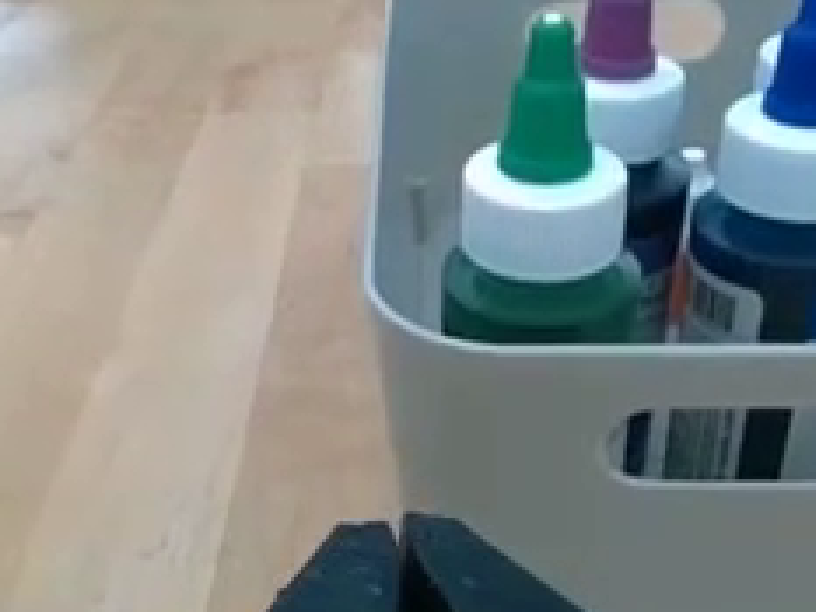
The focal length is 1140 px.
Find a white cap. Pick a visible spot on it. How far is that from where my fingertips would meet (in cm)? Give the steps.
Where the fingertips would meet: pixel (387, 545), depth ≈ 11.0 cm
White cap: pixel (541, 229), depth ≈ 18.8 cm
Forward = object depth − fingertip depth = 18.8 − 11.0 = 7.8 cm
Right of the fingertips ≈ 3.3 cm
Down from the fingertips ≈ -3.9 cm
Distance = √(forward² + right² + down²) = √(7.8² + 3.3² + (-3.9)²) = 9.3 cm
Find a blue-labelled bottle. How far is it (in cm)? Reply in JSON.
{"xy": [789, 236], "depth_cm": 19.9}
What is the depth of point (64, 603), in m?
0.254
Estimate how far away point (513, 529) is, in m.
0.213
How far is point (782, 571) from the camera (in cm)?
21.0
